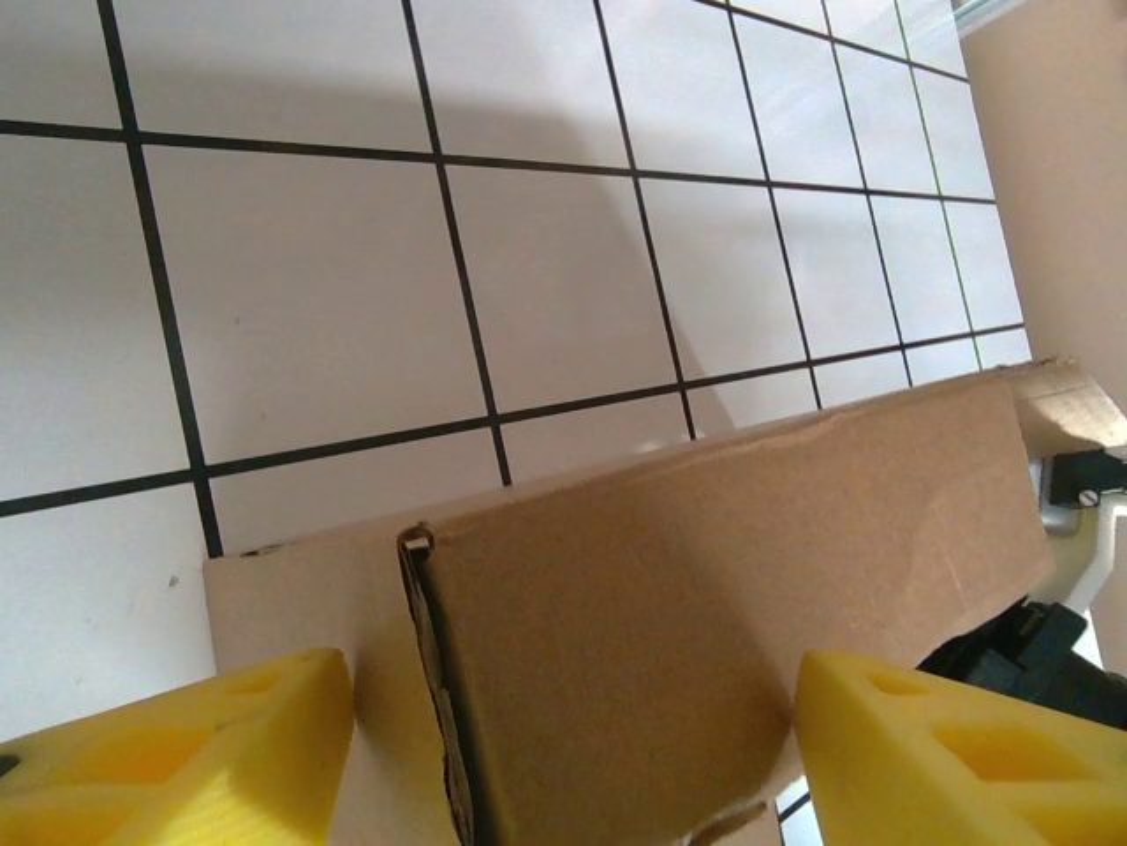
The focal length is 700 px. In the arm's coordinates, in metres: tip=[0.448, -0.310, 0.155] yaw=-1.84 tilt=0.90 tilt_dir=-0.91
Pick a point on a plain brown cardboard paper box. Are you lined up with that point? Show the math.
Plain brown cardboard paper box: pixel (858, 474)
Where the gripper would land if lowered vertically: (570, 680)
Error right in the picture ≈ 0.046 m
Error up in the picture ≈ 0.030 m
Picture right, in the arm's axes = (cos(yaw), sin(yaw)) = (cos(-1.84), sin(-1.84)) = (-0.266, -0.964)
Picture up, in the arm's axes = (-sin(yaw), cos(yaw)) = (0.964, -0.266)
Move = error right × picture right + error up × picture up = 0.046 × (-0.266, -0.964) + 0.030 × (0.964, -0.266) = (0.017, -0.052) m
Goal = tip + move = (0.448, -0.310) + (0.017, -0.052) = (0.465, -0.362) m
Distance to move = √(0.017² + (-0.052)²) = 0.055 m
Lined up (within 0.02 m)? 0.055 ≥ 0.02, so no
